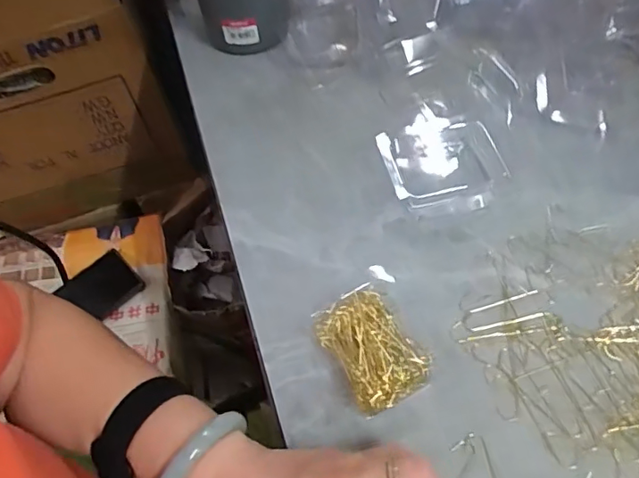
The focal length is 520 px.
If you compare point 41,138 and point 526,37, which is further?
point 41,138

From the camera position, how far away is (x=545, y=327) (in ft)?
1.121

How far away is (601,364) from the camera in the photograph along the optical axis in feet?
1.072

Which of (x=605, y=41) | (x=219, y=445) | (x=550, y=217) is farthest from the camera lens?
(x=605, y=41)

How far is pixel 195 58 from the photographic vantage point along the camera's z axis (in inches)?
19.53

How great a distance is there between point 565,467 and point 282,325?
191 mm

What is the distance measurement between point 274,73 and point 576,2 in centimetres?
28.3

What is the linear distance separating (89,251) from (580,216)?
2.036 feet

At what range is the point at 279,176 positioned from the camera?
420 mm

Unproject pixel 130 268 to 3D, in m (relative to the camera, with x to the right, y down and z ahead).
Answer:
(-0.255, 0.040, 0.700)

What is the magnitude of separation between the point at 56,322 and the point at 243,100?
0.240 metres

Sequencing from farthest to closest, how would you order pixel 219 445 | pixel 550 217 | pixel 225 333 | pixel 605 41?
pixel 225 333, pixel 605 41, pixel 550 217, pixel 219 445

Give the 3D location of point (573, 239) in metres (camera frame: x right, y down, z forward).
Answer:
(0.184, 0.000, 0.374)

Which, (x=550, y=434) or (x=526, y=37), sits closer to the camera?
(x=550, y=434)

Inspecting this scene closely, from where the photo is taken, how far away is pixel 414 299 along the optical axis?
35.9 cm

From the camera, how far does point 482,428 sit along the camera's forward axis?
31.2 cm

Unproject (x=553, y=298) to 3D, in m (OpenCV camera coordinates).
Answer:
(0.159, 0.040, 0.351)

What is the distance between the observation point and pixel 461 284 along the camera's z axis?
14.25 inches

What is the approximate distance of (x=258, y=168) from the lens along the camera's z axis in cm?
42.2

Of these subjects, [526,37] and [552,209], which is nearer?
[552,209]

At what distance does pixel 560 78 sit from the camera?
1.511 ft

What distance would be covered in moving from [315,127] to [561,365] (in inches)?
10.51

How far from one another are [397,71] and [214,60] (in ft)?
0.575
